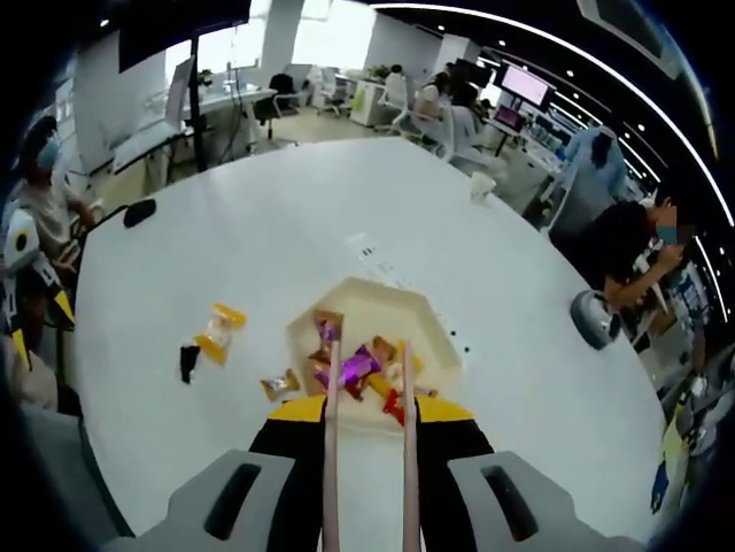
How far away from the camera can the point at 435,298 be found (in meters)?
0.389

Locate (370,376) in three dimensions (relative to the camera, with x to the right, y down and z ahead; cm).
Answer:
(-0.1, 10.5, 26.4)

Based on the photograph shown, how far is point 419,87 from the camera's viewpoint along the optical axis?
68.12 inches

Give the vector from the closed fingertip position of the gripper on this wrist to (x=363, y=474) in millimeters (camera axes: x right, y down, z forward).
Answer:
(-20, 156, 83)

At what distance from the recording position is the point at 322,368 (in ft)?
0.847

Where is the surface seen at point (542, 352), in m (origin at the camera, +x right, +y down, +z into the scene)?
(0.323, 0.129, 0.364)

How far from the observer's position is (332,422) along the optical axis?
0.080 meters

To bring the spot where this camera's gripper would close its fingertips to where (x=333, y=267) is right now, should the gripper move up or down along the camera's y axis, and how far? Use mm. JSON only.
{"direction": "up", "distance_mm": 82}

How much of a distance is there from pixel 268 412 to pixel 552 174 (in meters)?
2.605

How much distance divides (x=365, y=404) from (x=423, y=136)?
2388 millimetres

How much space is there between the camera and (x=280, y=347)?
0.937 feet

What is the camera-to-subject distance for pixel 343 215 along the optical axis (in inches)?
18.56

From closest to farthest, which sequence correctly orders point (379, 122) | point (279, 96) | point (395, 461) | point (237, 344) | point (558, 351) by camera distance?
point (395, 461), point (237, 344), point (558, 351), point (279, 96), point (379, 122)

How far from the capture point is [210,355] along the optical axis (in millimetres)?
253

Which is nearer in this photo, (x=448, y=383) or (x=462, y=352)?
(x=448, y=383)

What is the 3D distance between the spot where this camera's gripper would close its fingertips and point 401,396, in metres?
0.152

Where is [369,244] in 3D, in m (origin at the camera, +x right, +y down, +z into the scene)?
(-0.004, -0.071, 0.433)

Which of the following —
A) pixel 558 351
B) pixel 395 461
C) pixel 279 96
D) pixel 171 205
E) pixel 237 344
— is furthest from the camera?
pixel 279 96

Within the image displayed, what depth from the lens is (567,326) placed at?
424mm

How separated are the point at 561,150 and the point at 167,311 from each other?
658.2cm

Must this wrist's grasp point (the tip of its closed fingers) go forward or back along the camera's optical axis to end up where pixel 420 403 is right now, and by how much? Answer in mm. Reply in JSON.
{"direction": "back", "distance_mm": 35}

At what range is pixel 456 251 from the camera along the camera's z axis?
1.568 feet

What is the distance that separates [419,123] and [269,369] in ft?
7.805

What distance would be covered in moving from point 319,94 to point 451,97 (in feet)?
9.553

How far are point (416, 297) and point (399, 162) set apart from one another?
54.4cm

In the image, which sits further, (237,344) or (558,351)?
(558,351)

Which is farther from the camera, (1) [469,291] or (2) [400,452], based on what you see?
(1) [469,291]
